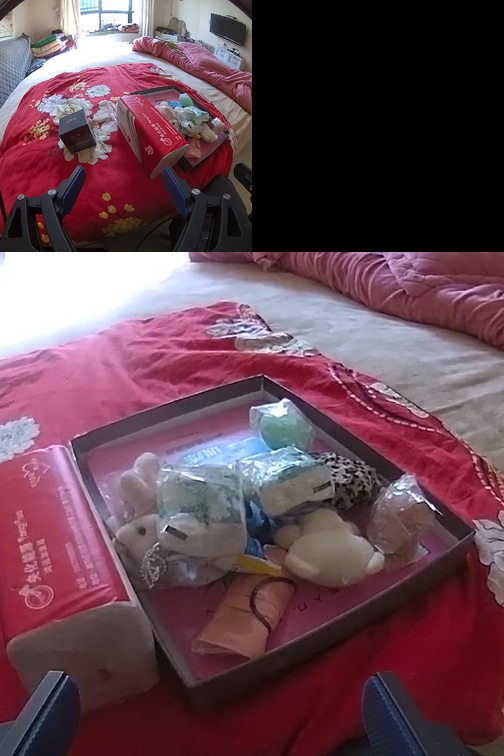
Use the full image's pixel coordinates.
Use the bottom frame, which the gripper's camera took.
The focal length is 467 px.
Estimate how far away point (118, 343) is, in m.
0.678
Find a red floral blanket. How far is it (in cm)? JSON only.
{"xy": [114, 371], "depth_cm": 61.0}
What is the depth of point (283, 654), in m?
0.259
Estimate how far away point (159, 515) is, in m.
0.281
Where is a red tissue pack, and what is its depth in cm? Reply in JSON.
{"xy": [61, 547], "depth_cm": 25.6}
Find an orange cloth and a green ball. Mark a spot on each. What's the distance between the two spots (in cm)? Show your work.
Orange cloth: at (246, 615), depth ≈ 28.4 cm
Green ball: at (281, 426), depth ≈ 39.1 cm
Gap across the image ≈ 15.1 cm
Depth gap = 39.1 − 28.4 = 10.7 cm
Straight-line distance = √(gap across the image² + depth gap²) = √(15.1² + 10.7²) = 18.5 cm
